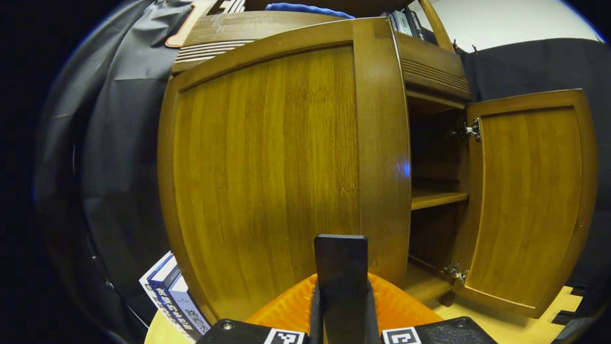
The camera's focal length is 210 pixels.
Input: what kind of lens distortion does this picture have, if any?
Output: strong fisheye, with dark corners
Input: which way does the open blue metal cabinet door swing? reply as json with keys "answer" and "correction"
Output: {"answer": "it's swung out to the right", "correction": "the door is brown wood, not blue metal"}
Input: Which has the larger depth value, the spot at (x=343, y=260) or the bare inner shelf located at (x=438, y=198)? Return JSON.
Output: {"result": "bare inner shelf located at (x=438, y=198)"}
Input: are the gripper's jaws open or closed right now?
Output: looks closed
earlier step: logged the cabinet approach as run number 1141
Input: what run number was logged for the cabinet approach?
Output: 1141
Input: Along the viewing direction, how far away is the spot at (x=462, y=100), in inches? Return JSON.
Output: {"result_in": 12.6}
Input: Estimate how far from the lens the spot at (x=389, y=173) is. Answer in inches. Return JSON.
Output: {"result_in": 5.0}
Input: What's the depth to the spot at (x=443, y=51), in inches? Return JSON.
Output: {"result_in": 12.1}
